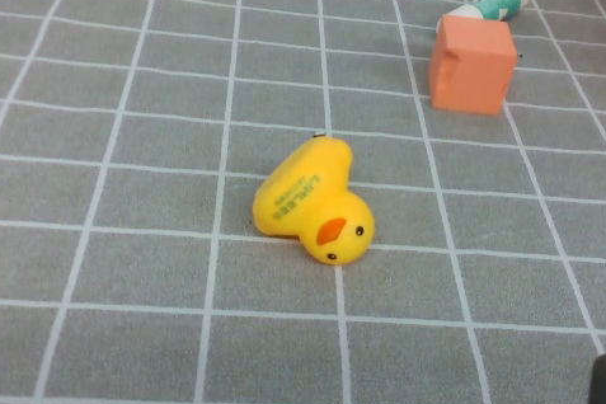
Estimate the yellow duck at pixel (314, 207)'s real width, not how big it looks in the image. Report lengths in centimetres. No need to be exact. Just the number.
5
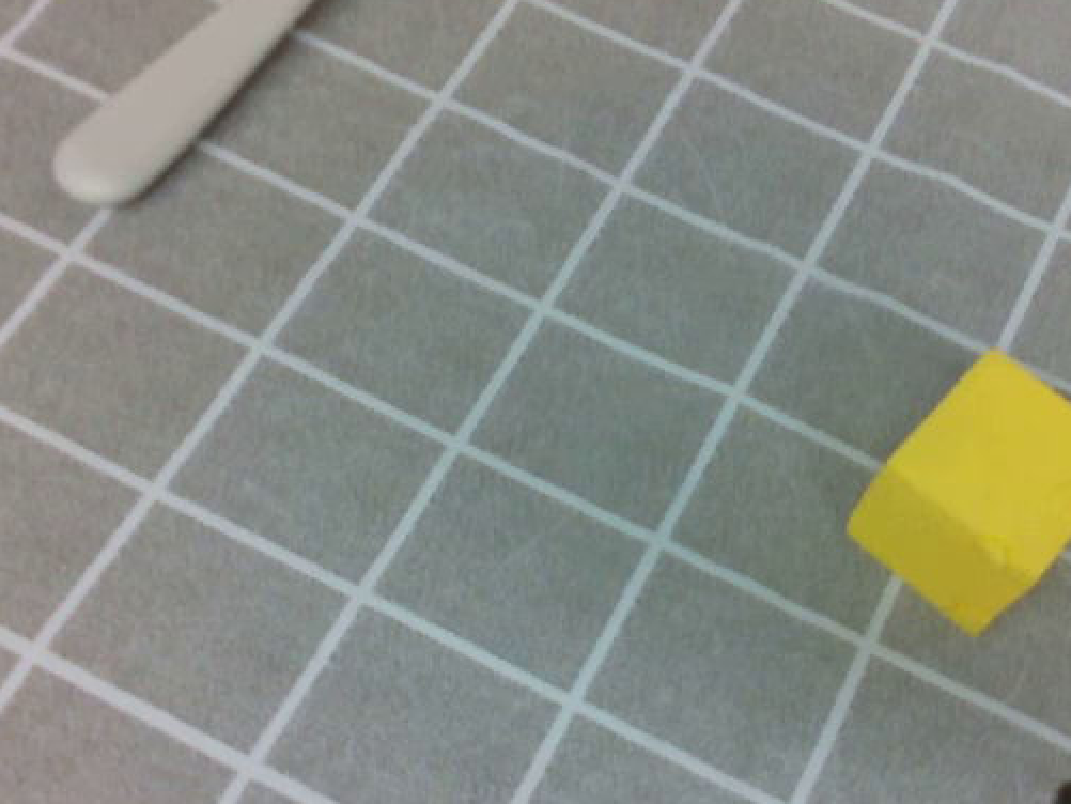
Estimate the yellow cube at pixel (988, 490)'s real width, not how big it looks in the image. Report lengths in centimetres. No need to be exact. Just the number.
5
